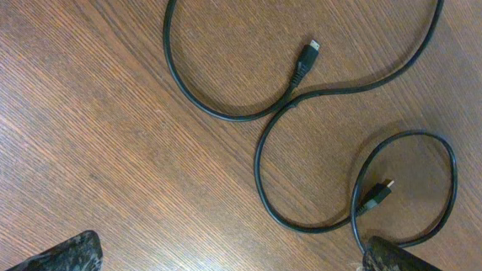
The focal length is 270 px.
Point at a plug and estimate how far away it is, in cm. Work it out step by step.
Position in the image: (375, 196)
Edges: (356, 213), (392, 180)
Apparent size = √((392 - 356)² + (213 - 180)²) = 49 px
Actual size ≈ 5.6 cm
Depth = focal length · actual size / apparent size = 270 · 5.6 / 49 = 30.9 cm
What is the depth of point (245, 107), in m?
0.256
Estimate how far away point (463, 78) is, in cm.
31.0
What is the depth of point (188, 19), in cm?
23.2
